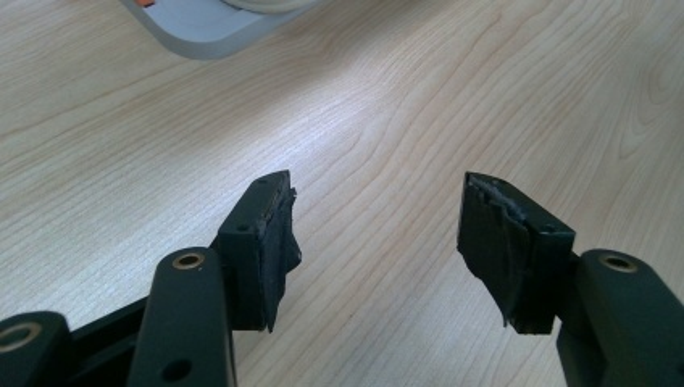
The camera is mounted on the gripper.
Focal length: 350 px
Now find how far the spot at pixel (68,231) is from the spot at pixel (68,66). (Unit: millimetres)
About 74 millimetres
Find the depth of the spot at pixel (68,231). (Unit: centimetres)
About 13.1 centimetres
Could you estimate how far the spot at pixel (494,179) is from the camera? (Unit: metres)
About 0.095 metres
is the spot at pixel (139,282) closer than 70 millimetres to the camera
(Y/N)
N
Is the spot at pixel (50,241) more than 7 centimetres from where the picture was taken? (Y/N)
Y
